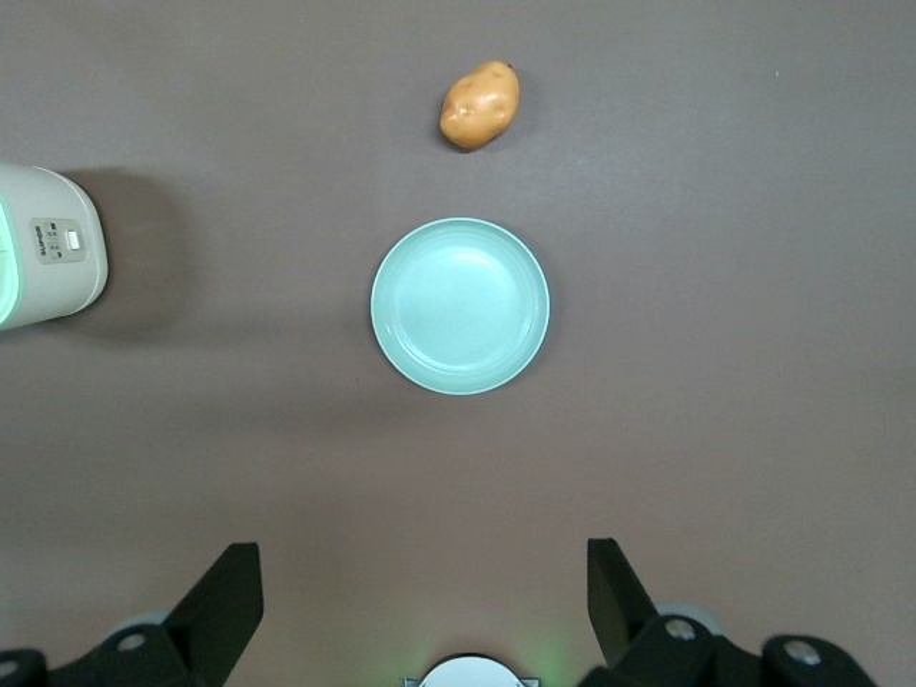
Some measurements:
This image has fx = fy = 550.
Input: Could a hand that only just wraps around the potato manage to wrap around the pale green plate near (460, 289)?
Output: no
Input: Suppose the right arm holds the potato and the left arm holds the pale green plate near (460, 289), each across its width. Which arm has its fingers farther apart, left arm or right arm?
Output: left arm
